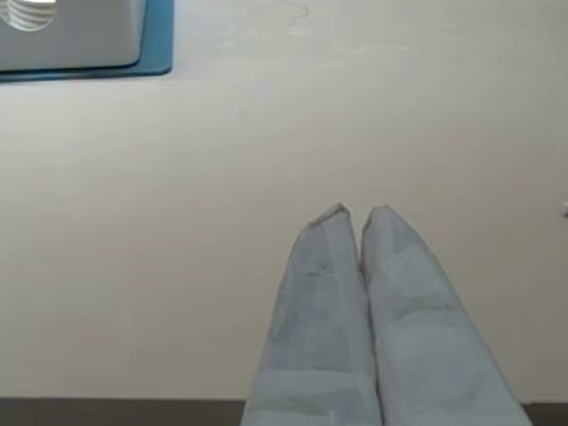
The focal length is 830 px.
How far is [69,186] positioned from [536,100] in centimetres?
30.8

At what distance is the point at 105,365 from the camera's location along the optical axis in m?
0.371

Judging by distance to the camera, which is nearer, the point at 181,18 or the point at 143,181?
the point at 143,181

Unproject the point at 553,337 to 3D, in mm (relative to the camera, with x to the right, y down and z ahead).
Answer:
(124, 58, 386)

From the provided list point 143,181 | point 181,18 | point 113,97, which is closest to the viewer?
point 143,181

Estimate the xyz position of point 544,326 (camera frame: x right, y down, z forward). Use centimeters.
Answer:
(12.2, 5.4, 39.2)

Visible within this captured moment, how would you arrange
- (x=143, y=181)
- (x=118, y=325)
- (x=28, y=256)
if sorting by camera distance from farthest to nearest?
1. (x=143, y=181)
2. (x=28, y=256)
3. (x=118, y=325)

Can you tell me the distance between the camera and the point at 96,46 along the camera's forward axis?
0.579 meters

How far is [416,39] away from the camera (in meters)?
0.641

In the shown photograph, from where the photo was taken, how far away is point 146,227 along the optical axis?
0.452m

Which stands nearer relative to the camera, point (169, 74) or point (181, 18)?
point (169, 74)

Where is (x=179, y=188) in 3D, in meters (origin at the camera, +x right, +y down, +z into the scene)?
(-0.060, -0.013, 0.481)

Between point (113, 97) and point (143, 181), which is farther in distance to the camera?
point (113, 97)

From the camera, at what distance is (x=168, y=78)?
58.7 centimetres

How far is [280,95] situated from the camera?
57.1 cm

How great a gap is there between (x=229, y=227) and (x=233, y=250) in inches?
0.74

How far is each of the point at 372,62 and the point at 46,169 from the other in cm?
24.6

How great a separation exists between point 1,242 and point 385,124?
245 mm

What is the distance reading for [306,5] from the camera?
0.689 m

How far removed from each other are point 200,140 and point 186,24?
0.547 ft

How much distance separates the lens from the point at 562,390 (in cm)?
35.9

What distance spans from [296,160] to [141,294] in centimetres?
14.2

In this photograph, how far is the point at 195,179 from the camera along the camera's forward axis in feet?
1.602
